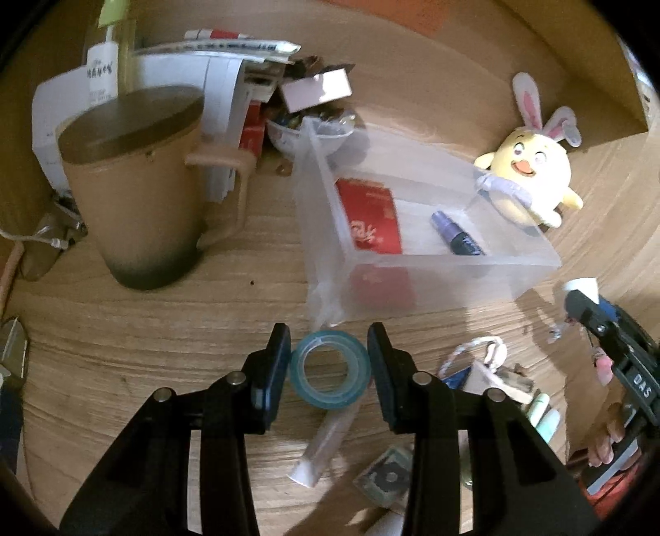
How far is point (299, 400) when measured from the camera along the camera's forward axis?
0.13 meters

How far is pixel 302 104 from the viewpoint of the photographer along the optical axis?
0.23 meters

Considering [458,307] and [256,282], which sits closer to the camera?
[256,282]

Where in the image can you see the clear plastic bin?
[413,285]

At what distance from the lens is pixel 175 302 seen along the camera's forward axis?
0.486ft

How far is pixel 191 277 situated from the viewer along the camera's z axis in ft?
0.54

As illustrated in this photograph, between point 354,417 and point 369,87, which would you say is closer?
point 354,417

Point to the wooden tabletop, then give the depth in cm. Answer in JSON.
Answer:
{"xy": [165, 330], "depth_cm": 13.5}

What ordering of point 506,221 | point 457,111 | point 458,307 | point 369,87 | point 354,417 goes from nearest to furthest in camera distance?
1. point 354,417
2. point 458,307
3. point 506,221
4. point 369,87
5. point 457,111

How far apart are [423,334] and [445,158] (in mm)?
199

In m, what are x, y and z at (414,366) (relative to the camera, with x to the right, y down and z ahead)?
(0.031, 0.036, 0.083)

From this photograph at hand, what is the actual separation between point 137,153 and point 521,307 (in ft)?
1.19

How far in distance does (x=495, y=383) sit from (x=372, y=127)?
35.9cm

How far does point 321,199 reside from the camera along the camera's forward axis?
0.14m

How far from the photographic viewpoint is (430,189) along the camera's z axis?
28.8 cm

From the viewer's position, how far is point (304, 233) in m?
0.20

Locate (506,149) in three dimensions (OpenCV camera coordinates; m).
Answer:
(0.309, -0.205, 0.328)

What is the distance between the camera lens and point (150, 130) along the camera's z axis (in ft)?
0.24

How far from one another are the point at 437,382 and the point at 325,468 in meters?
0.09
